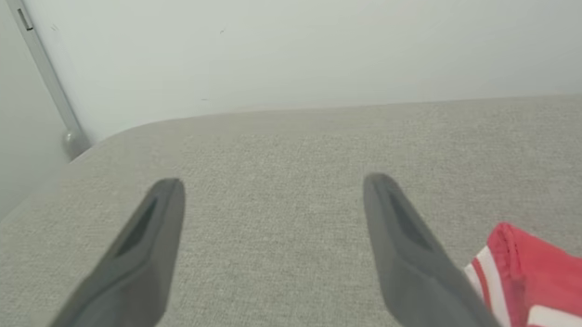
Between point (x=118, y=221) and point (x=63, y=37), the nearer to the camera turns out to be point (x=118, y=221).
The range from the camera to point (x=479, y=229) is 273 mm.
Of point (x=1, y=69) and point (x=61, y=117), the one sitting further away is point (x=61, y=117).
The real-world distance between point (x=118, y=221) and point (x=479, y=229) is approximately 264 mm.
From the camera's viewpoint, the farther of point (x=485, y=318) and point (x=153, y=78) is point (x=153, y=78).
